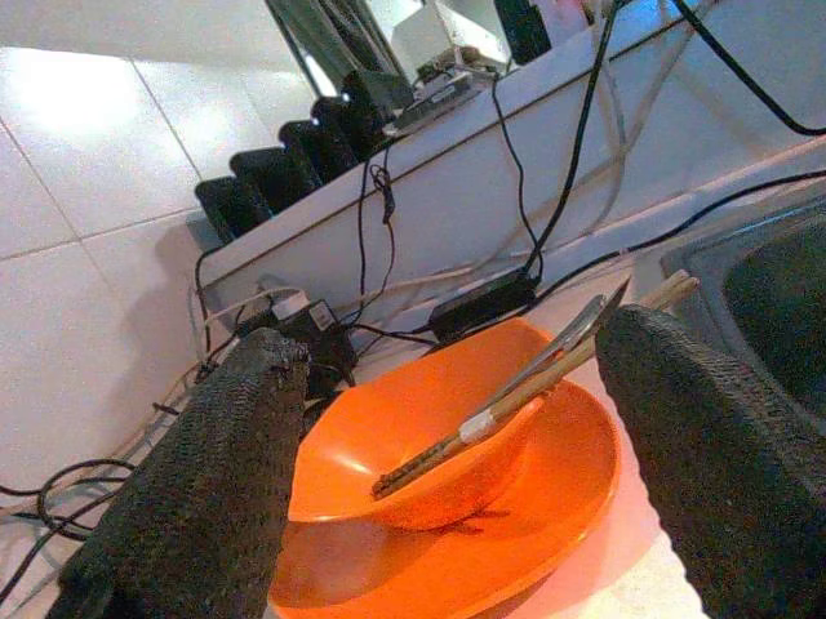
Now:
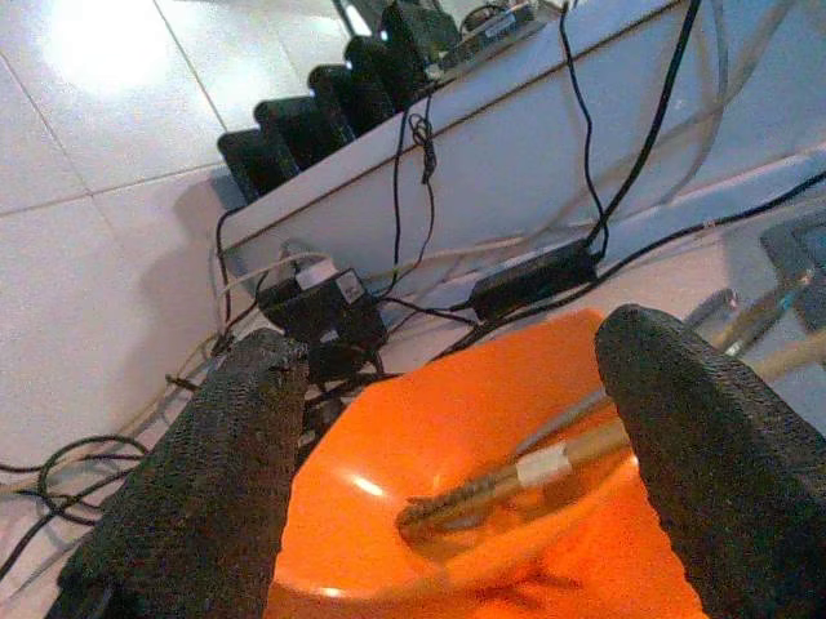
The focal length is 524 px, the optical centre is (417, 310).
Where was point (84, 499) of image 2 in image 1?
[77, 520]
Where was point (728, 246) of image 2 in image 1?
[639, 268]
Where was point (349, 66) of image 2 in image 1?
[315, 122]
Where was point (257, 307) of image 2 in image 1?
[237, 338]
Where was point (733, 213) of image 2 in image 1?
[641, 241]
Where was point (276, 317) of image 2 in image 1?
hidden
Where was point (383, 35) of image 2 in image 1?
[346, 97]
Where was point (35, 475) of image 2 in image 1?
[34, 497]
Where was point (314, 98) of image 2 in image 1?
[284, 150]
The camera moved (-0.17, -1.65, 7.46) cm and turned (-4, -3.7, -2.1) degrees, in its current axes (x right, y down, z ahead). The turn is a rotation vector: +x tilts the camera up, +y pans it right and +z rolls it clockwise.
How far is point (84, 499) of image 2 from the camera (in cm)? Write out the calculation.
Match in image 1: (77, 520)
Lens distortion: small
With the camera's turn undone = (77, 520) rotated by (4, 3.7, 2.1) degrees = (124, 460)
Parallax in x = 124 - 84 = 40 px
Pixels from centre = 124 - 417 = -293 px
Depth = (focal length * move right - pixels from centre * move ahead) / parallax = (524 * (-0.17) - (-293) * 7.46) / 40 = (-89.08 - (-2185.78)) / 40 = 2096.7 / 40 = 52.4 cm
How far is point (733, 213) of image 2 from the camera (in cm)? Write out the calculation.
Match in image 1: (641, 241)
Lens distortion: small
With the camera's turn undone = (641, 241) rotated by (4, 3.7, 2.1) degrees = (688, 210)
Parallax in x = 688 - 733 = -45 px
Pixels from centre = 688 - 417 = 271 px
Depth = (focal length * move right - pixels from centre * move ahead) / parallax = (524 * (-0.17) - 271 * 7.46) / (-45) = (-89.08 - 2021.66) / (-45) = -2110.74 / (-45) = 46.9 cm
